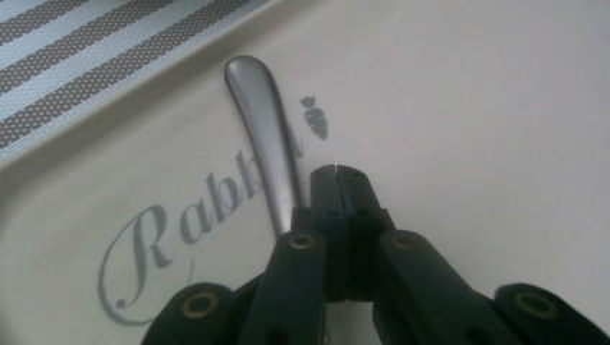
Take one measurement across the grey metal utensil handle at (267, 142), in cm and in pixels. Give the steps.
True span ≈ 1.5 cm
Edges: (251, 148), (290, 135)
Span in the image = √((290 − 251)² + (148 − 135)²) = 41 px
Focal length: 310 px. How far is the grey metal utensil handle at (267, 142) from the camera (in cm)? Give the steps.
Depth = focal length × true span / span in the image = 310 × 1.5 / 41 = 11.3 cm
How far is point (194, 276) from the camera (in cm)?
10.0
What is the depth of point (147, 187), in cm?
10.8
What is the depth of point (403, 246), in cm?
6.9
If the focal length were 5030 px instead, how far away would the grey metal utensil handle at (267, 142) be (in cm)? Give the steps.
Depth = focal length × true span / span in the image = 5030 × 1.5 / 41 = 184.0 cm
